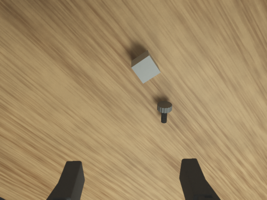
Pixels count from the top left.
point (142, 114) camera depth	26 cm
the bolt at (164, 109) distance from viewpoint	23 cm
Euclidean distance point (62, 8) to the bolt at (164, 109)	16 cm
